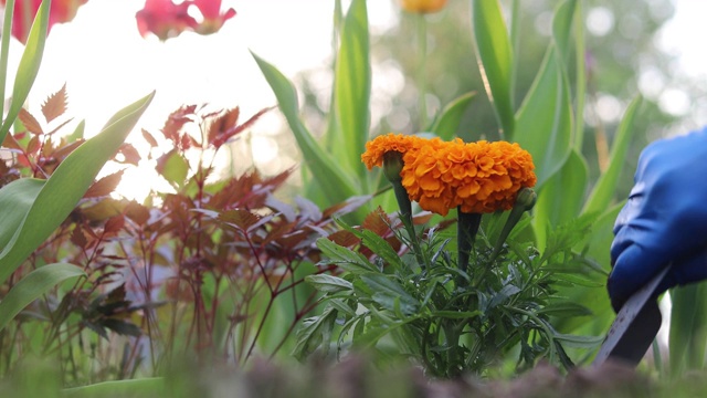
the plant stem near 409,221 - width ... 0.5 cm
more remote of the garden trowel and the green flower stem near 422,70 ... The green flower stem
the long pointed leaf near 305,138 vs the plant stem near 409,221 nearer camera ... The plant stem
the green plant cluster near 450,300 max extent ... 14.2 cm
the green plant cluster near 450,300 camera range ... 56.5 cm
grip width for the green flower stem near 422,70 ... 0.8 cm
